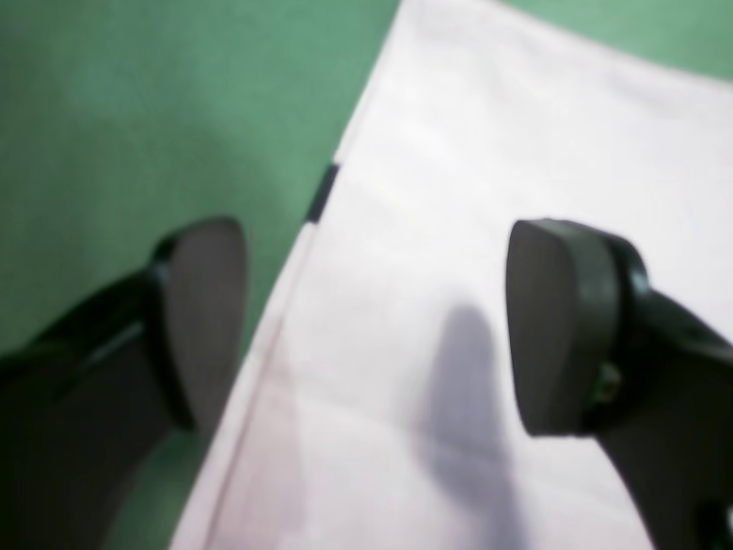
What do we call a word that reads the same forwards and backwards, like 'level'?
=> A word that reads the same in both directions is called a palindrome.
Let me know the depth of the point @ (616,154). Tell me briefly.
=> Around 15.6 centimetres.
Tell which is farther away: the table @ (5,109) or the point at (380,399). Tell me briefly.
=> I think the table @ (5,109).
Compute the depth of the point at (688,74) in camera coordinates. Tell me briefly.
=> Depth: 16.3 centimetres.
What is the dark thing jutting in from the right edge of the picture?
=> A gripper finger
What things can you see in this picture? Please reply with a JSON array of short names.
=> ["white cloth", "green surface", "dark gripper fingers", "small dark tag"]
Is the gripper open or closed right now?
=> It's open
